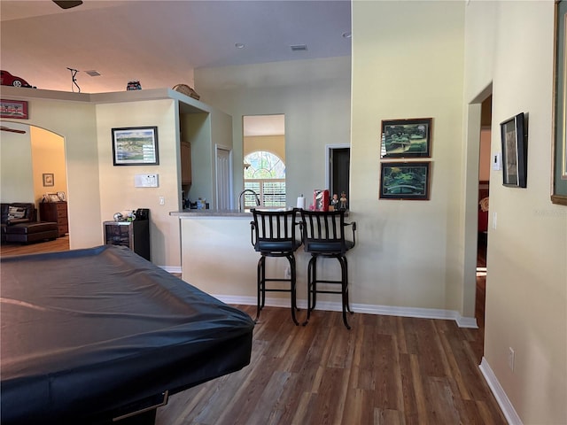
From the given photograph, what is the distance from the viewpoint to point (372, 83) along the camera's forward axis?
11.2 feet

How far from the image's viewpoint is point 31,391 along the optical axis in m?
0.85

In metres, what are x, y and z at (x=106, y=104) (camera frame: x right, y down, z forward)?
(-2.64, -1.61, 5.24)

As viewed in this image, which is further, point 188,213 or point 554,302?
point 188,213

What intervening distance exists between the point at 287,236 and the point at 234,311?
6.91 feet

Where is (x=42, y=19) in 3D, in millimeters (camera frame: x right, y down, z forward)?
(-3260, -2614, 4730)

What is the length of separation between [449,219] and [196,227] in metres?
2.66

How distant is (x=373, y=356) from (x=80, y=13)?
535 centimetres

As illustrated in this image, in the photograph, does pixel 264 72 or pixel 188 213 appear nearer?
pixel 188 213

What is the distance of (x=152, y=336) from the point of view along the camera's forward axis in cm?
109

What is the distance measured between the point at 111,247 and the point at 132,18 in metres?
3.61

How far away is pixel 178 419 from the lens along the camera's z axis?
1997 mm

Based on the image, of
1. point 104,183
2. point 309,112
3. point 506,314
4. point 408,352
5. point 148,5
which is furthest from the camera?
point 309,112

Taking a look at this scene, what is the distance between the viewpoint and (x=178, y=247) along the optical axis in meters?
5.30

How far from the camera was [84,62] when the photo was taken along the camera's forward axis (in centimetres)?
625

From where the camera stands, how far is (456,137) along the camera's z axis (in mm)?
3293

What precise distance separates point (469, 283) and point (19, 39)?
22.9 ft

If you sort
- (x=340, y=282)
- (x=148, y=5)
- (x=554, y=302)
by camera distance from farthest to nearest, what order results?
(x=148, y=5), (x=340, y=282), (x=554, y=302)

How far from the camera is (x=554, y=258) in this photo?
1.48m

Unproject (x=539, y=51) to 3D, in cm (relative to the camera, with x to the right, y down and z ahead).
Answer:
(119, -75, 163)

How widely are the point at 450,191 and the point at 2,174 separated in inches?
387

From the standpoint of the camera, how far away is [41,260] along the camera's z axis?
2352 mm

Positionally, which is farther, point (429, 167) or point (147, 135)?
point (147, 135)
